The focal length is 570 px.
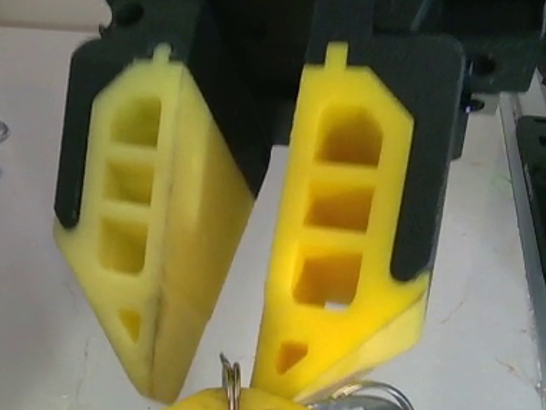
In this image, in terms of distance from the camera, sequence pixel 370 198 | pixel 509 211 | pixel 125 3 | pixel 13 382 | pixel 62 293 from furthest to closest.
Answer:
pixel 509 211 > pixel 62 293 > pixel 13 382 > pixel 125 3 > pixel 370 198

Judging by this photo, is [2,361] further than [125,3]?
Yes

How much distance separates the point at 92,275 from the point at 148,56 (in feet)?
0.141

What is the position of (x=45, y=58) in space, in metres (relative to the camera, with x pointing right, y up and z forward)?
(-0.259, 0.167, 0.622)

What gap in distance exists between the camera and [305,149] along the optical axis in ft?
0.311

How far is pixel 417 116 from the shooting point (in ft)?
0.298

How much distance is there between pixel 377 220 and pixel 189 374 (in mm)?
213

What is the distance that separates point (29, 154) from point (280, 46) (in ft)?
1.263

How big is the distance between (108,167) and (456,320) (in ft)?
0.833

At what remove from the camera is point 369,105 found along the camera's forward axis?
0.304 ft

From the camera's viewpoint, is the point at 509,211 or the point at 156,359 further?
the point at 509,211

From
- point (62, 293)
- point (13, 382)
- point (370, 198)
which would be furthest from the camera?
point (62, 293)

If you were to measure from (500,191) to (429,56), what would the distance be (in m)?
0.350

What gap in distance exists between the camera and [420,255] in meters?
0.089

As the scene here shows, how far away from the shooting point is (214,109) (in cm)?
12.0

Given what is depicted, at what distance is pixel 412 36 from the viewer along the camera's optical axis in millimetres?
93

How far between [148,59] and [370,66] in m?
0.042

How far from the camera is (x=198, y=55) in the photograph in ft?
0.360

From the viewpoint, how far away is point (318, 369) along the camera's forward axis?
0.092 metres

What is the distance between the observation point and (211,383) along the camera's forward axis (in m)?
0.276

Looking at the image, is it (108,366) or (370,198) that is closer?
(370,198)

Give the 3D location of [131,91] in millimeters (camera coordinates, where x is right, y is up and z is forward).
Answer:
(-27, 22, 106)

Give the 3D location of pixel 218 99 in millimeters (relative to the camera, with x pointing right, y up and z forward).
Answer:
(-12, 23, 121)
